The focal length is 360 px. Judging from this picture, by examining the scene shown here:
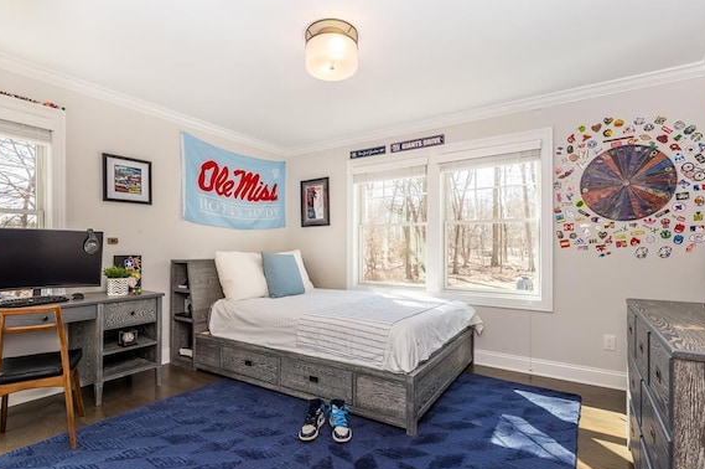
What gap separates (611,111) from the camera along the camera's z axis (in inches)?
121

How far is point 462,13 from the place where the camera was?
2112 mm

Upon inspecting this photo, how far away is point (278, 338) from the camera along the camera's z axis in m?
2.84

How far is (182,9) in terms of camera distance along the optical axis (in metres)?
2.03

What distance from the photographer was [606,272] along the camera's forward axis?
10.1 ft

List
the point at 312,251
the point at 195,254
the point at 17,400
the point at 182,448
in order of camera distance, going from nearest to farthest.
the point at 182,448, the point at 17,400, the point at 195,254, the point at 312,251

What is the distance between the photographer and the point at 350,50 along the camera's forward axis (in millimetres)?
2154

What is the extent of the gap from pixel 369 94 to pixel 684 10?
2.03m

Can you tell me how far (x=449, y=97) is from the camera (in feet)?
10.9

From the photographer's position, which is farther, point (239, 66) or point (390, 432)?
point (239, 66)

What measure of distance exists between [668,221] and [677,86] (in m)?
1.03

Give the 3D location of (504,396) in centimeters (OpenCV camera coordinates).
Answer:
(117, 124, 279)

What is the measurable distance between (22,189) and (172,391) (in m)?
1.92

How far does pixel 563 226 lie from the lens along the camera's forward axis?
3233 mm

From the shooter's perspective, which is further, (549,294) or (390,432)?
(549,294)

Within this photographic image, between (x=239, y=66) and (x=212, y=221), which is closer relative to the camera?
(x=239, y=66)

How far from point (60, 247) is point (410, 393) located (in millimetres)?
2647

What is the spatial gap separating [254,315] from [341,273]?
1.65m

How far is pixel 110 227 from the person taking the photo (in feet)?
10.2

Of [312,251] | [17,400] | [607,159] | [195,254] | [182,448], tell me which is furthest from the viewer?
[312,251]

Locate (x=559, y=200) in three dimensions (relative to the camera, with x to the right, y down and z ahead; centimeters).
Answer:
(181, -30, 324)

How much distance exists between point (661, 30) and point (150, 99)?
3.86m

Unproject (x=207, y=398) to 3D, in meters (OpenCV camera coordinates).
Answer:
(-1.10, 1.25, 2.70)
